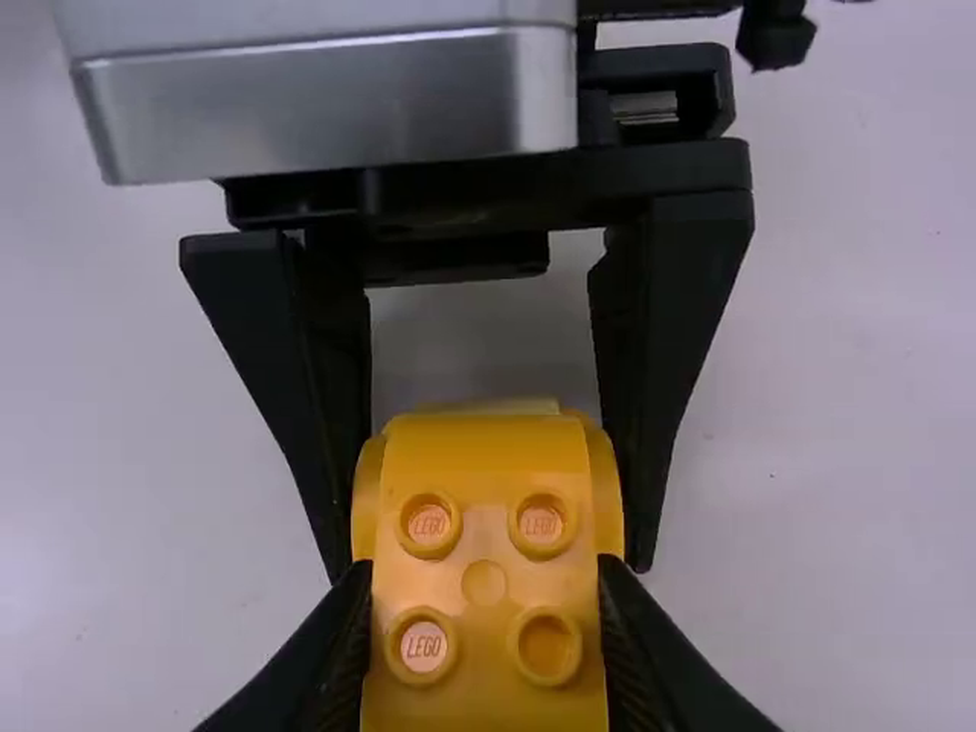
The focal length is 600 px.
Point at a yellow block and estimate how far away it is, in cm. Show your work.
Location: (485, 510)
Endpoints: (374, 568), (595, 568)
Apparent size = 595 - 374 = 221 px
Actual size ≈ 3.1 cm
Depth = focal length × actual size / apparent size = 600 × 3.1 / 221 = 8.4 cm
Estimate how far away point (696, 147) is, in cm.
9.4
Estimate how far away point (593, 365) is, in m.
0.173
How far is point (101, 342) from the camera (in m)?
0.184
